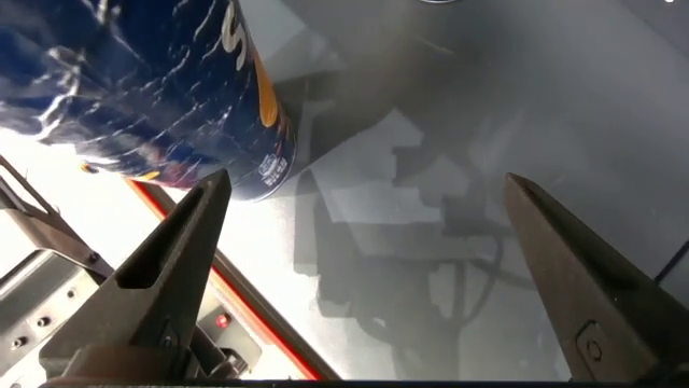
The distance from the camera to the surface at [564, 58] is 23.5 centimetres.
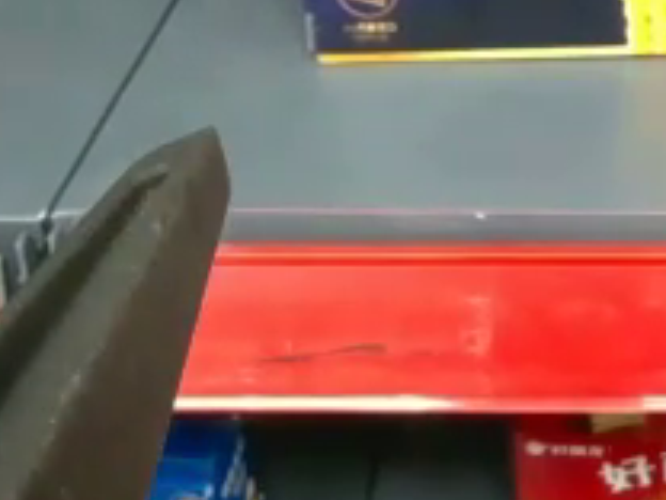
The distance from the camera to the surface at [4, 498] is 8.1 centimetres.
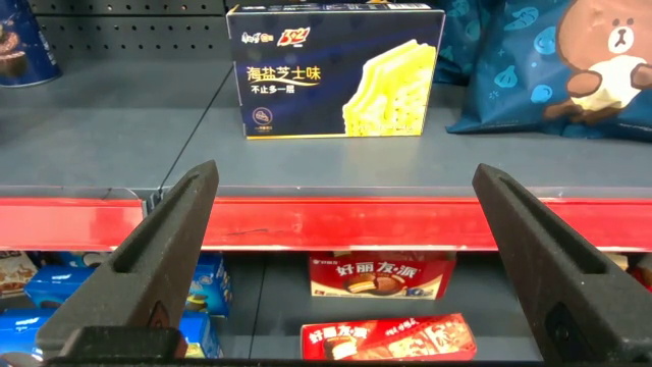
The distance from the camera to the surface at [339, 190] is 25.4 centimetres.
